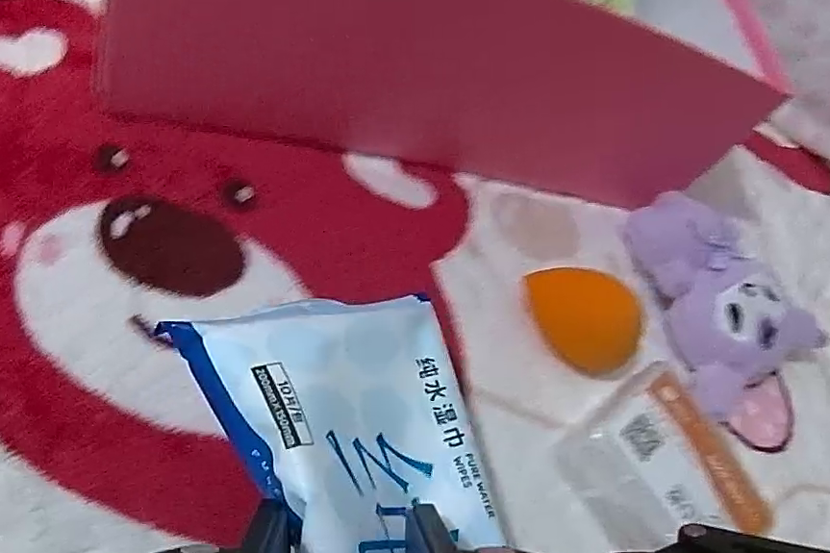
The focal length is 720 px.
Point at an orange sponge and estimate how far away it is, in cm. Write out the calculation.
Position in the image: (584, 315)
Edge pixels: (583, 267), (583, 373)
Apparent size = 373 - 267 = 106 px
True size ≈ 4.3 cm
Distance = focal length * true size / apparent size = 720 * 4.3 / 106 = 29.2 cm
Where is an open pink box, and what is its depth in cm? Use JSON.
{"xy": [384, 46], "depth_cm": 24.1}
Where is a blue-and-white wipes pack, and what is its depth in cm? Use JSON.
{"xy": [364, 413], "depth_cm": 16.2}
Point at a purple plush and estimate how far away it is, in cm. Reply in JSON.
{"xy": [730, 310], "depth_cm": 29.6}
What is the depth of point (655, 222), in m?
0.315
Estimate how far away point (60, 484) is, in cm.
19.7
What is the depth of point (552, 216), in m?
0.324
